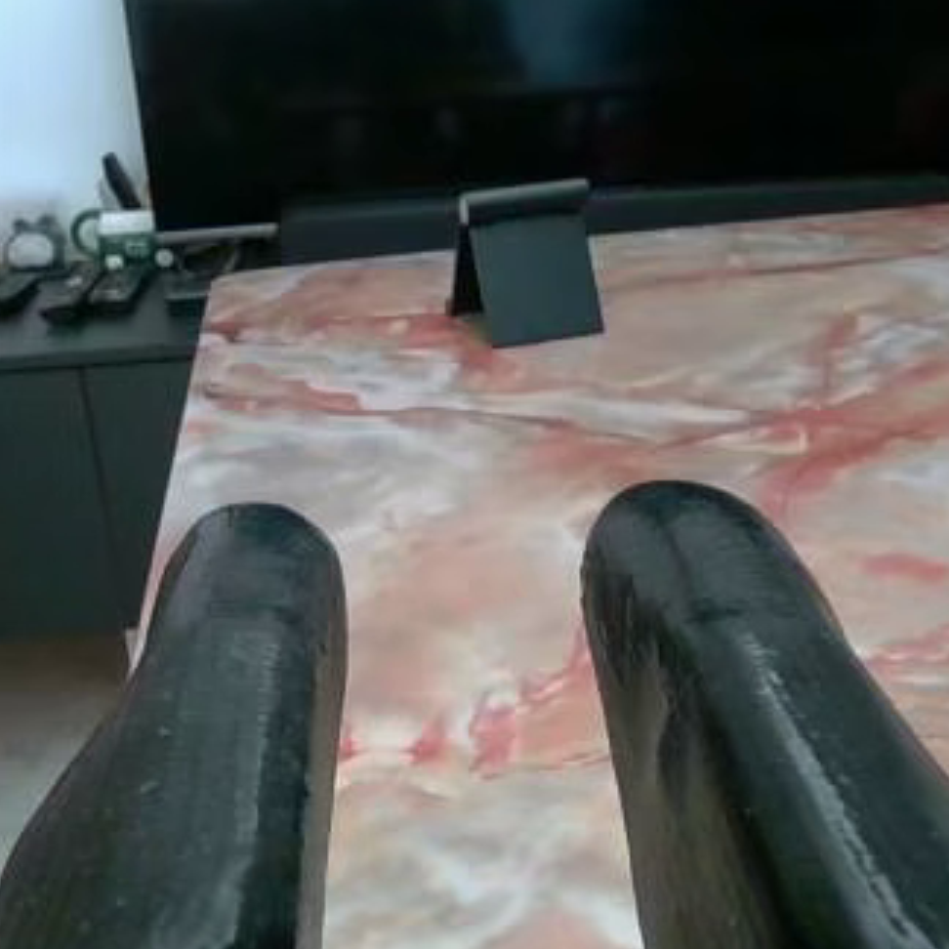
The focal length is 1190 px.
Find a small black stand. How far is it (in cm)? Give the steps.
Location: (522, 276)
Opposite edges: (512, 190), (528, 344)
Span in the image = √((528 - 512)² + (344 - 190)²) = 155 px
Real span ≈ 8.4 cm
Depth = focal length × real span / span in the image = 1190 × 8.4 / 155 = 64.5 cm
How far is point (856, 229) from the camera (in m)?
0.827
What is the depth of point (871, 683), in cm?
7.4
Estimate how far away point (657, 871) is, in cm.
7.8
